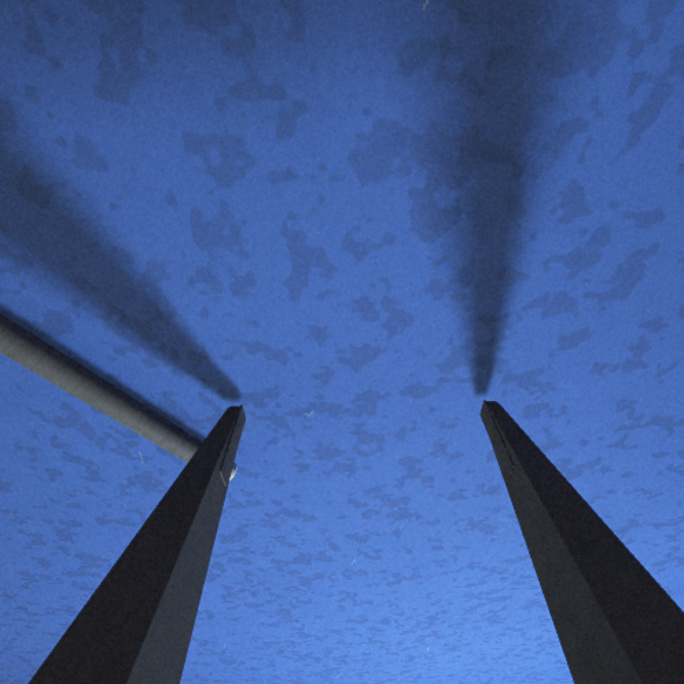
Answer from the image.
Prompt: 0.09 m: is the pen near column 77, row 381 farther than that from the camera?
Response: Yes

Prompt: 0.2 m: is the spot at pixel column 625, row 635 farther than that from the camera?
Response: No

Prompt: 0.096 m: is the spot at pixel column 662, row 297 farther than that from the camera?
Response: Yes

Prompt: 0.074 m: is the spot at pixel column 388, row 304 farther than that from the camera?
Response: Yes

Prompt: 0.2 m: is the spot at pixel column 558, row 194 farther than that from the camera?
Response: No

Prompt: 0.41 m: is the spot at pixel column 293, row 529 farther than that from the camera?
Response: No

